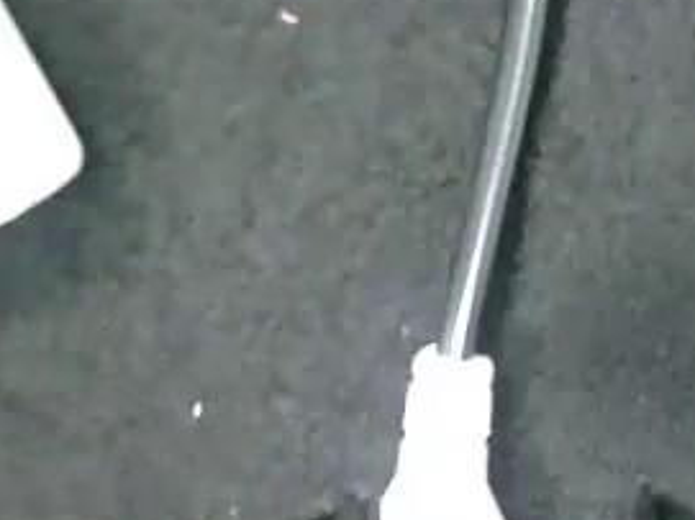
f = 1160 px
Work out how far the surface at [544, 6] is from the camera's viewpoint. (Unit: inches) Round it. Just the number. 5
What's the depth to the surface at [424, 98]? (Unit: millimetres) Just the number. 135
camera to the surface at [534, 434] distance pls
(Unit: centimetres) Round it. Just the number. 15
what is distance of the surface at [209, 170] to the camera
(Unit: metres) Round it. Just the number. 0.14
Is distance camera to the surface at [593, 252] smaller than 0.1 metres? no
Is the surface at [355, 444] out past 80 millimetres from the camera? yes
